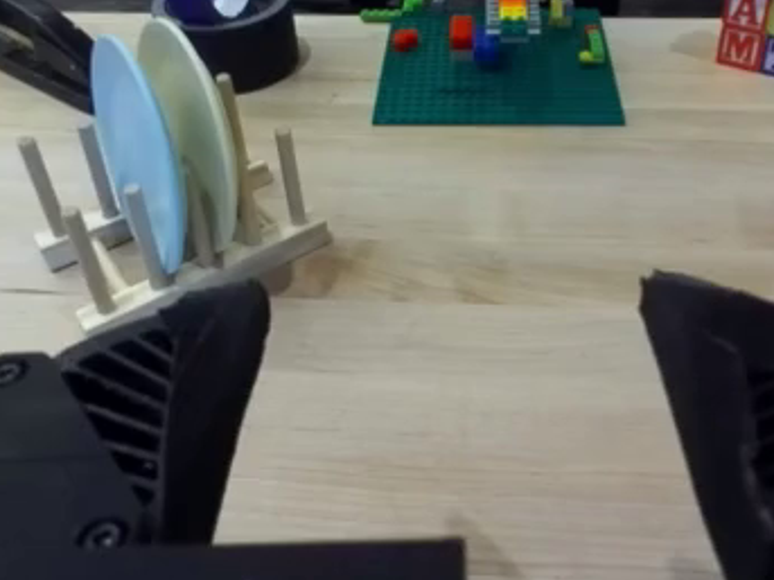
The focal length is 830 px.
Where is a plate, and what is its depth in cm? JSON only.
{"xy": [136, 147], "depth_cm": 36.7}
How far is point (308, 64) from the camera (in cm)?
58.8
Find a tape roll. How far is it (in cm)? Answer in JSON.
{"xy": [206, 1], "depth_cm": 52.0}
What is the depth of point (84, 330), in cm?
37.3
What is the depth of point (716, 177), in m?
0.48
